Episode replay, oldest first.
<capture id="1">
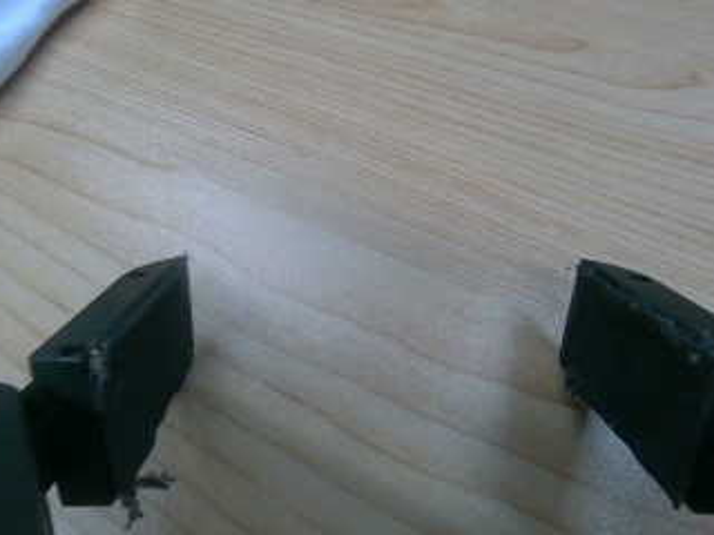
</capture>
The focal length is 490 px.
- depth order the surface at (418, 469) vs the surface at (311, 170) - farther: the surface at (311, 170)
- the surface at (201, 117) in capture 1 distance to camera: 5.2 inches
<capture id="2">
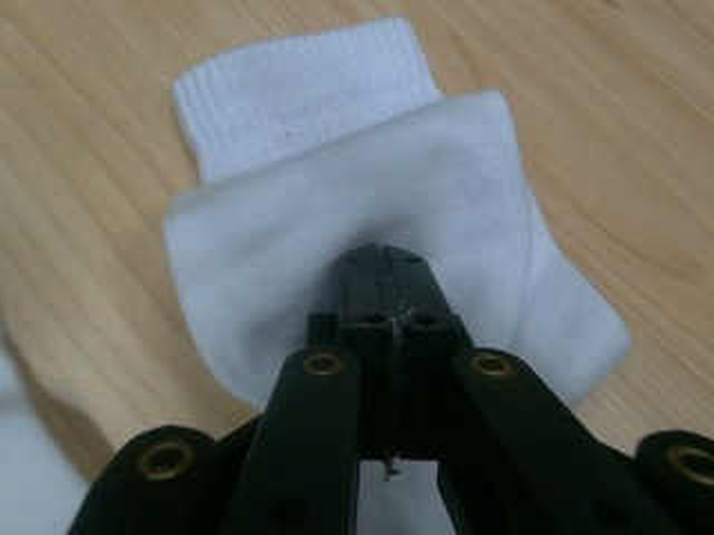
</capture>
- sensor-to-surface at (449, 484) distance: 3.0 inches
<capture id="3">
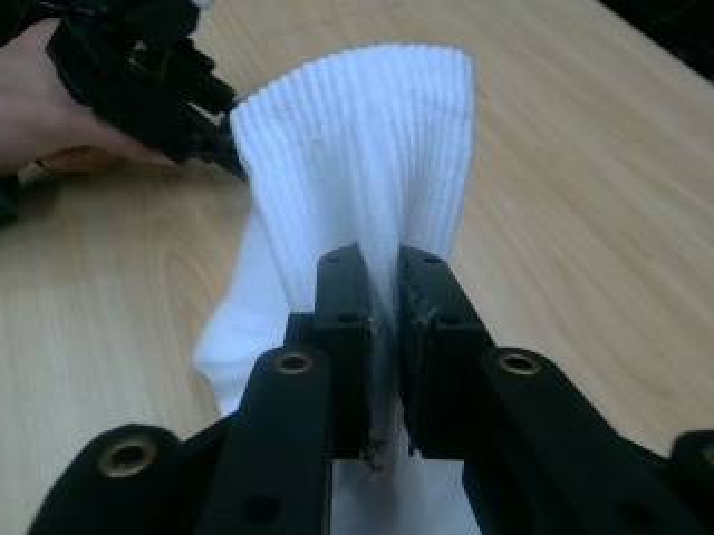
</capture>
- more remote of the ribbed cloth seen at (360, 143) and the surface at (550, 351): the surface at (550, 351)
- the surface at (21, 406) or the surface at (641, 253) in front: the surface at (21, 406)
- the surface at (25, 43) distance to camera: 10.0 inches
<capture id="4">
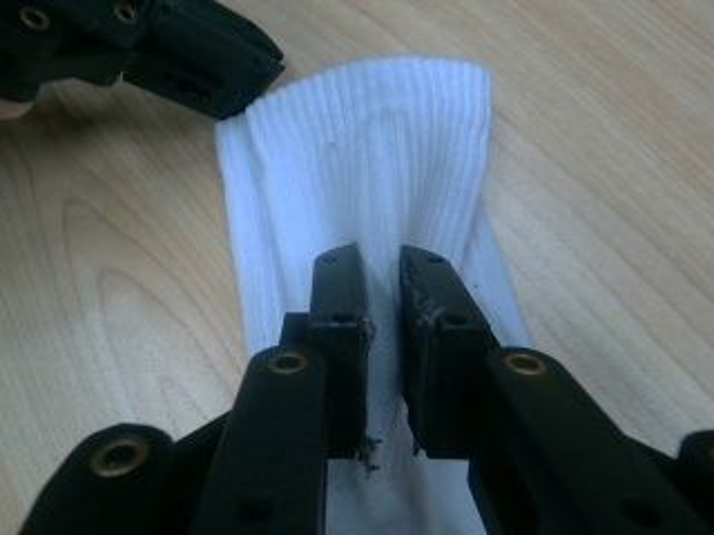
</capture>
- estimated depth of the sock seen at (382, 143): 4.1 inches
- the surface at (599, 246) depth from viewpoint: 5.3 inches
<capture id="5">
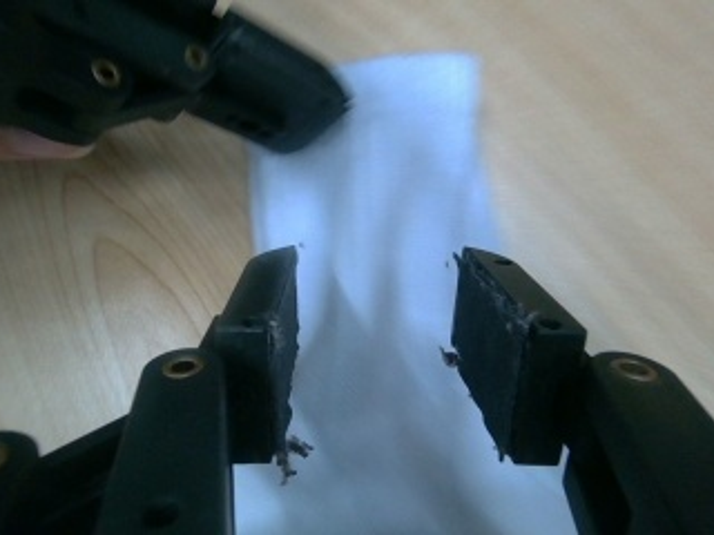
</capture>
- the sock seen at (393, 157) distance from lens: 5.8 inches
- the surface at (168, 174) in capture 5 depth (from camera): 6.1 inches
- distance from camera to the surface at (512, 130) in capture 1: 5.3 inches
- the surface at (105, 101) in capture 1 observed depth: 5.3 inches
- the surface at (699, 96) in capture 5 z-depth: 6.3 inches
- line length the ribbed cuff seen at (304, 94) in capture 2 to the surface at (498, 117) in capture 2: 2.1 inches
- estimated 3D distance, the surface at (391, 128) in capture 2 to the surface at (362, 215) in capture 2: 1.0 inches
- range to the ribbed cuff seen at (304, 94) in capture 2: 4.6 inches
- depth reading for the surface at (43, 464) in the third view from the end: 9.0 inches
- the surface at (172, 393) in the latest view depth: 2.5 inches
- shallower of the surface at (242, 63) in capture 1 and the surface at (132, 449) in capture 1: the surface at (132, 449) in capture 1
